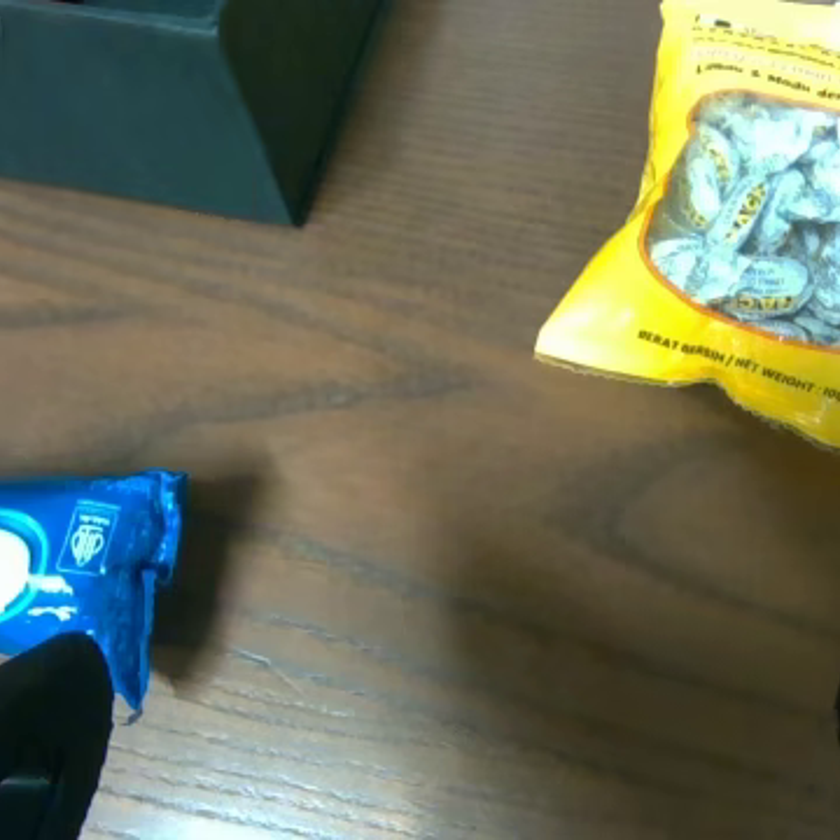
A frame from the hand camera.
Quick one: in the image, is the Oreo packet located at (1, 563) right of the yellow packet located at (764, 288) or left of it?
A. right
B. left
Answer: B
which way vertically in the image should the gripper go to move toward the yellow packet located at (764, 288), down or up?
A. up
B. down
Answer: A
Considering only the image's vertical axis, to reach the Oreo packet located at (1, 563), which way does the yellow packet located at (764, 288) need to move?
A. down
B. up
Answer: A
